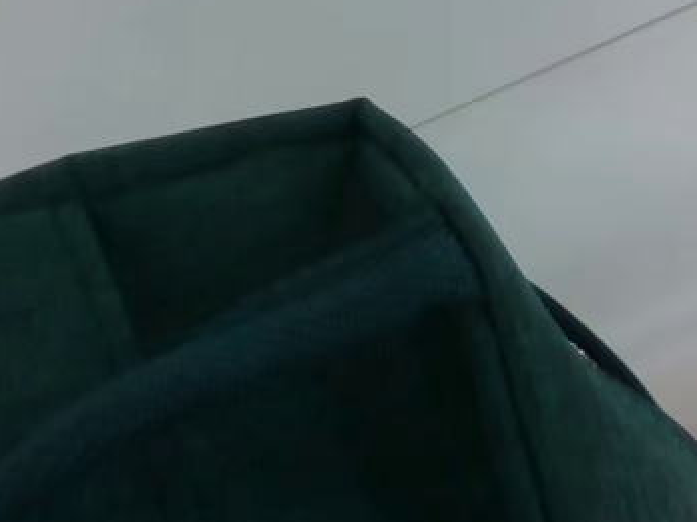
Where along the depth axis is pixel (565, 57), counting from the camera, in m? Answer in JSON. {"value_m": 0.720}
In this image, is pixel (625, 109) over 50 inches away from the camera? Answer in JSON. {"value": false}
